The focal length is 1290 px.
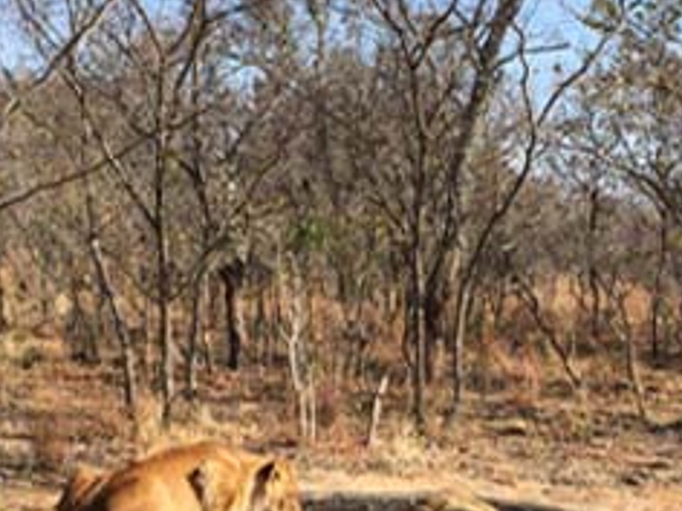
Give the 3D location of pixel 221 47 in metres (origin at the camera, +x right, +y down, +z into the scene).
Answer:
(-1.90, -3.29, 20.98)

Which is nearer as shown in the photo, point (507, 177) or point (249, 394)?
point (249, 394)

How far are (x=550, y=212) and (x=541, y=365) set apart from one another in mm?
8443

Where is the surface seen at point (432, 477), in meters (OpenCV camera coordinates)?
(0.90, 2.19, 12.55)

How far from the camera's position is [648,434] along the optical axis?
692 inches

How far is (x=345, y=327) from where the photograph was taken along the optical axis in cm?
2447

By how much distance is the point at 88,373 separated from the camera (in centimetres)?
2419

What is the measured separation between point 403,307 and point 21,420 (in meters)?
13.0

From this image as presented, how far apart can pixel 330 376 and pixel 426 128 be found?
4.34 metres

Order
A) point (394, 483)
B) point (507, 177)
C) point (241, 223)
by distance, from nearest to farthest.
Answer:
point (394, 483) < point (241, 223) < point (507, 177)

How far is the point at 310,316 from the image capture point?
25.3m

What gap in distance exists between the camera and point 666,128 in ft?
68.0

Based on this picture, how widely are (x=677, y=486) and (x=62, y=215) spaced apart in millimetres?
16218

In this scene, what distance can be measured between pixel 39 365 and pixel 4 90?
7.90m

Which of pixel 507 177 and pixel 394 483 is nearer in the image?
pixel 394 483

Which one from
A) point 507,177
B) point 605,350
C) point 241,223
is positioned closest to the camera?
point 241,223

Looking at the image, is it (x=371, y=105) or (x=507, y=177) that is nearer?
(x=371, y=105)

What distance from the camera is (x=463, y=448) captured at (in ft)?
49.2

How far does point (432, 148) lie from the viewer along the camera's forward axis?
17.6 meters

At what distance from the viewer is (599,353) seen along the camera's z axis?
30866mm

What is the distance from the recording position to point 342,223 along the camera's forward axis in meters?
22.8

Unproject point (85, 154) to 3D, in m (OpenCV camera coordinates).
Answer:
(-3.76, -1.47, 19.35)

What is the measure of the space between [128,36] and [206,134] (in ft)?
17.0
